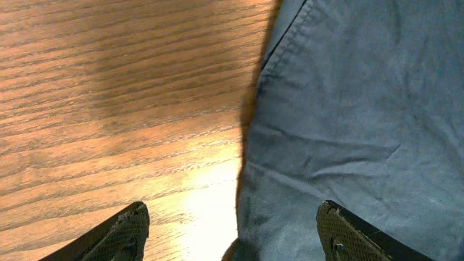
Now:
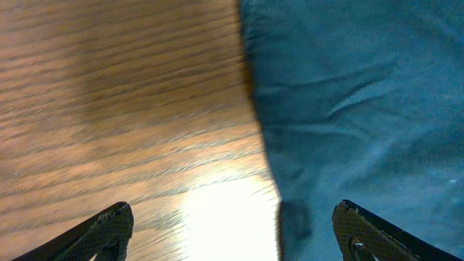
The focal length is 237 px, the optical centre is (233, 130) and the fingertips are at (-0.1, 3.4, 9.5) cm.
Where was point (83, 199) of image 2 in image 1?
[110, 190]
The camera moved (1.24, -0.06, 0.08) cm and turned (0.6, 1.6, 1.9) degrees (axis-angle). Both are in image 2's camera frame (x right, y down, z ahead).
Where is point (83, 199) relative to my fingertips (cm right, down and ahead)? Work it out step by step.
In image 1: (110, 190)
Lens distortion: small
Corrected for the turn = (110, 190) rotated by (-0.6, -1.6, -1.9) degrees = (103, 198)
Parallax in x = 103 - 83 = 20 px
Pixels from centre = 103 - 233 = -130 px
Depth = (focal length * move right - pixels from centre * move ahead) / parallax = (237 * 1.24 - (-130) * 0.08) / 20 = (293.88 - (-10.4)) / 20 = 304.28 / 20 = 15.2 cm
Right of the camera ~ -9.8 cm
Down from the camera ~ 4.5 cm
From the fingertips = (right, down, depth) - fingertips = (-9.8, 4.5, 15.2) - (-0.1, 3.4, 9.5) = (-9.7, 1.1, 5.7) cm
Between the fingers? no
